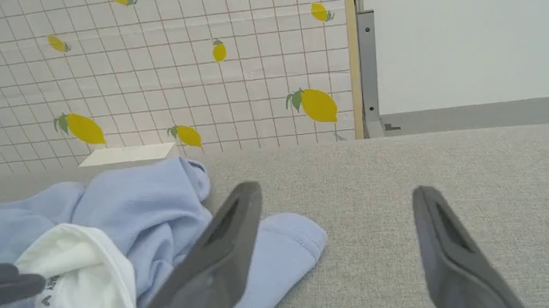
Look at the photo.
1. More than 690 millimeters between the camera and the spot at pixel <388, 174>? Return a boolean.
false
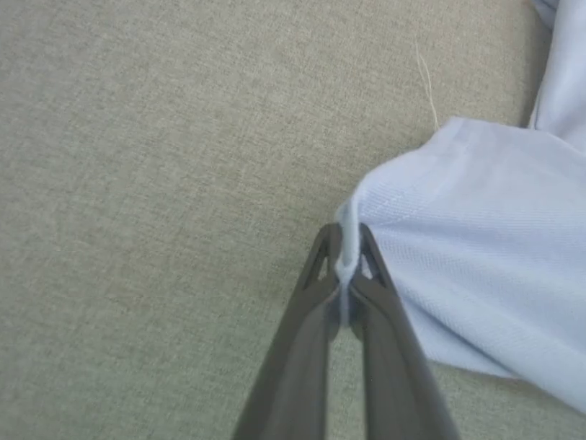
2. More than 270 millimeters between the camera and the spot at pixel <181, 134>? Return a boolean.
false
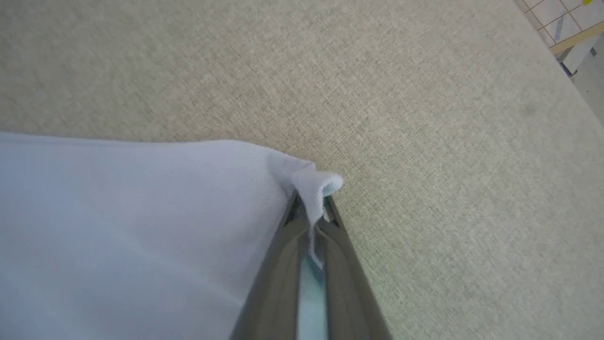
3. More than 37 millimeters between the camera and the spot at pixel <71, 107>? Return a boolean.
true
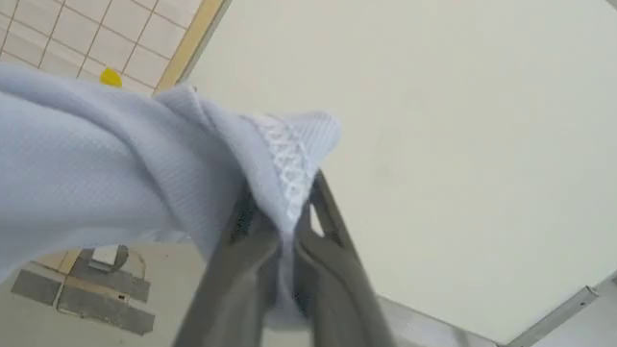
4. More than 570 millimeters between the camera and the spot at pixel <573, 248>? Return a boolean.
true
